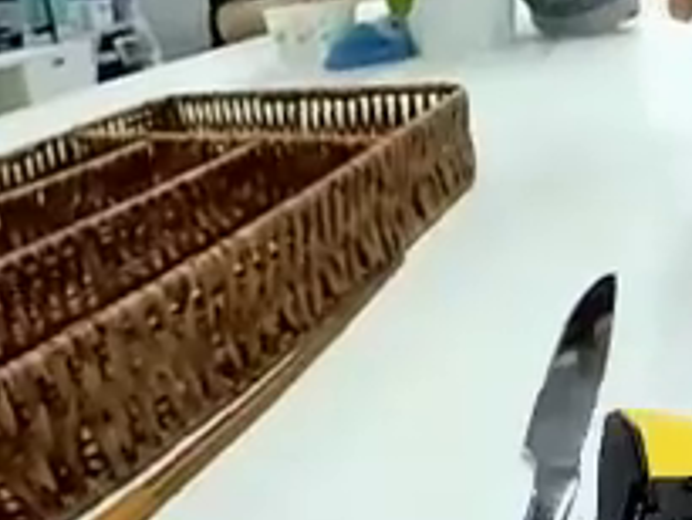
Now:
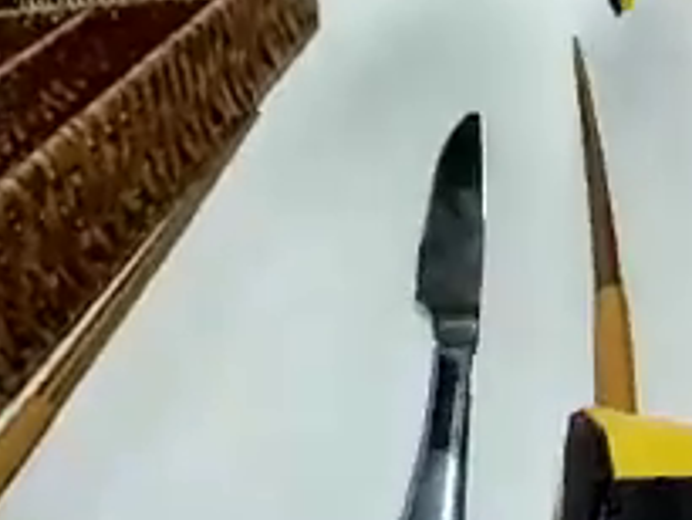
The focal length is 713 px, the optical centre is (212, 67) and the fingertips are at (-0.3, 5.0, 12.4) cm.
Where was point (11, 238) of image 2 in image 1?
[149, 341]
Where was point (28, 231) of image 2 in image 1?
[165, 338]
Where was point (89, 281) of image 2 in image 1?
[215, 394]
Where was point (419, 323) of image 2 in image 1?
[522, 471]
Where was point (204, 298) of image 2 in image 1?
[321, 428]
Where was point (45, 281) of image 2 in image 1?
[173, 386]
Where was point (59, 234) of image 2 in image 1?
[194, 345]
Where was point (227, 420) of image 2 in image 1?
out of view
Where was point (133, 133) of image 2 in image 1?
[279, 263]
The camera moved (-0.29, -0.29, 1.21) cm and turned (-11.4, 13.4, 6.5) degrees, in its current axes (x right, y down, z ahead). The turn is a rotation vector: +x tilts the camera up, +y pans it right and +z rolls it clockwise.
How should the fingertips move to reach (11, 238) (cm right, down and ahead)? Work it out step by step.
Same point in image 1: (149, 341)
Lens distortion: too large to triangulate
Estimated depth ≈ 18.3 cm
Right of the camera ≈ -5.4 cm
Down from the camera ≈ 4.6 cm
Offset = (right, down, depth) − fingertips = (-5.4, 4.6, 18.3) − (-0.3, 5.0, 12.4) = (-5.1, -0.4, 5.9) cm
Between the fingers? no
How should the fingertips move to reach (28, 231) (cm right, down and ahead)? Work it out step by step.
Same point in image 1: (165, 338)
Lens distortion: too large to triangulate
Estimated depth ≈ 18.9 cm
Right of the camera ≈ -5.1 cm
Down from the camera ≈ 4.5 cm
Offset = (right, down, depth) − fingertips = (-5.1, 4.5, 18.9) − (-0.3, 5.0, 12.4) = (-4.8, -0.5, 6.5) cm
Between the fingers? no
